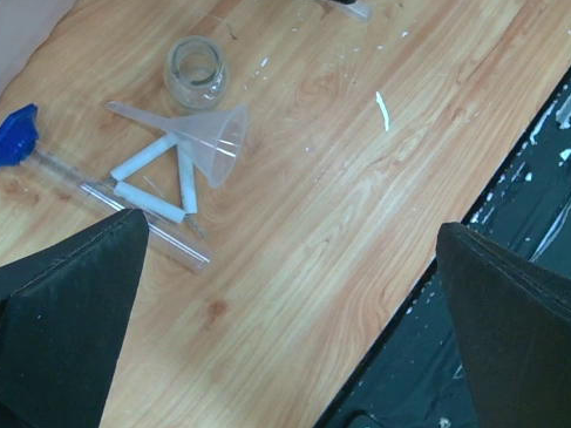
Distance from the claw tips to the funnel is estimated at 21.7 cm.
